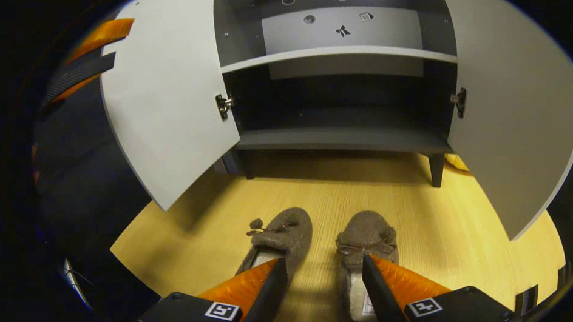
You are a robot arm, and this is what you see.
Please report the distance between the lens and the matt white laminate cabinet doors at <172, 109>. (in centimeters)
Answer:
The depth is 27.0 centimeters.
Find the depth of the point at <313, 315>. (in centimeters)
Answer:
Close to 18.0 centimeters.
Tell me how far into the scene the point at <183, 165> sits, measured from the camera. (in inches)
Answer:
Looks like 11.7 inches.
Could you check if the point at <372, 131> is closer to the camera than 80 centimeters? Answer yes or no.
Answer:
yes
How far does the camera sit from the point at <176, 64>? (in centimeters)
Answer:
Approximately 25.5 centimeters.
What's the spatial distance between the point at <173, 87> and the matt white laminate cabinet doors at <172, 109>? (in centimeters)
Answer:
About 4.4 centimeters apart.
